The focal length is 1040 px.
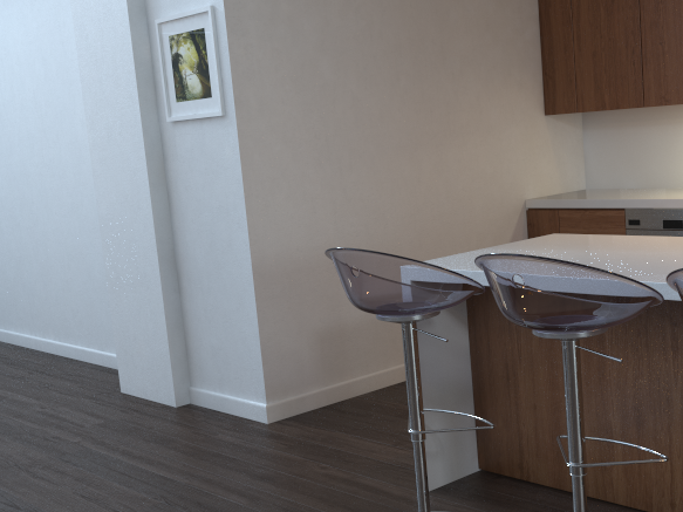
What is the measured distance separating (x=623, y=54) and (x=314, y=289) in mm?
2230

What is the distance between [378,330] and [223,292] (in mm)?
868

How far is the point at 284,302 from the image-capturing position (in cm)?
507

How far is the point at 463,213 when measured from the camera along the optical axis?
19.2 ft

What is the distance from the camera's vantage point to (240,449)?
465 centimetres

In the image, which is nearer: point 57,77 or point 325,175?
point 325,175

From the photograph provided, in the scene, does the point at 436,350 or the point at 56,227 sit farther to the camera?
the point at 56,227

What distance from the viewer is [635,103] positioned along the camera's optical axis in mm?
5777

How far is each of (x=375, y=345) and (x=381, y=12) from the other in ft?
5.67

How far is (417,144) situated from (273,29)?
107cm

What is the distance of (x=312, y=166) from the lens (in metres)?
5.15

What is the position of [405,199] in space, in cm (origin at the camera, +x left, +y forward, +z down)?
(-35, 557, -30)

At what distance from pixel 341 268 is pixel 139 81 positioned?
2456 millimetres

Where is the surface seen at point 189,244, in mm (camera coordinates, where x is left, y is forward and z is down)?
(775, 5342, -58)

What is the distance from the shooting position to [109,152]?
5625mm

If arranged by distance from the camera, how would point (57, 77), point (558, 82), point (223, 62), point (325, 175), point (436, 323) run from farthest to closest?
point (57, 77), point (558, 82), point (325, 175), point (223, 62), point (436, 323)

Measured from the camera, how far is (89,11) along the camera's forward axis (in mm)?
5552

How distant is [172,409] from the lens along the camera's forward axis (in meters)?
5.46

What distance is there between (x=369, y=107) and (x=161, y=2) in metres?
1.15

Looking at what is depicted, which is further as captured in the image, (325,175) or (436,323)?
(325,175)

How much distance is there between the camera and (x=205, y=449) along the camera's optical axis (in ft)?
15.4

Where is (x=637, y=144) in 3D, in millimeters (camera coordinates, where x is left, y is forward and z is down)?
(-1789, 6229, -671)

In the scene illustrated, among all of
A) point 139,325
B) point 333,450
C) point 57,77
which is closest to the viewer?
point 333,450
